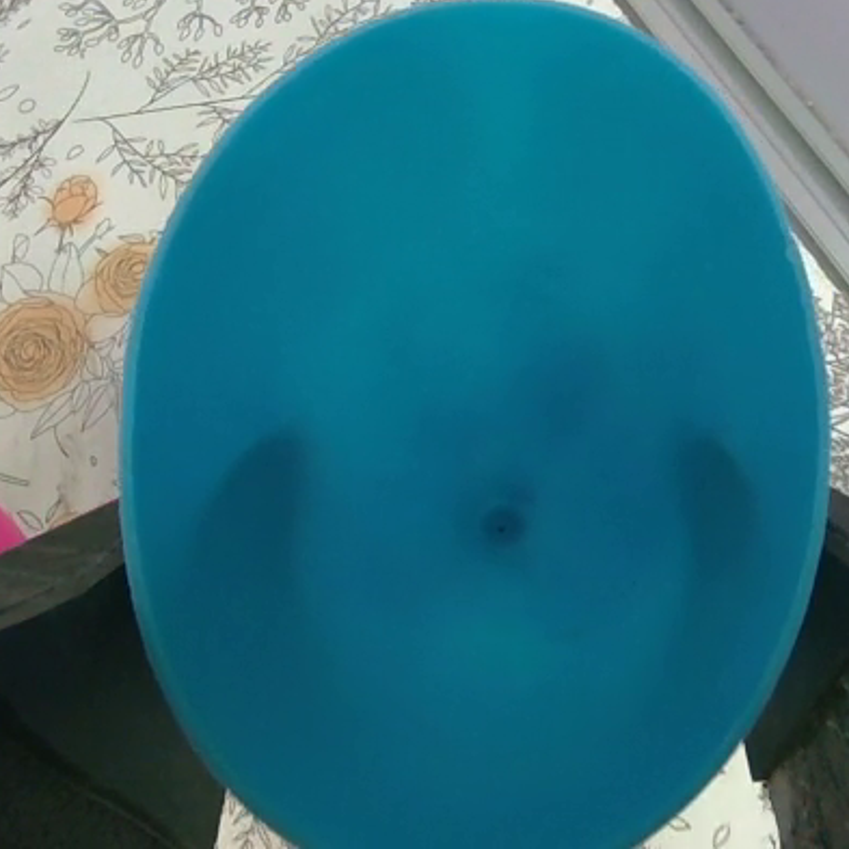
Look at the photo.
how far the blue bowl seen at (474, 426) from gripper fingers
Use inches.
1.2in
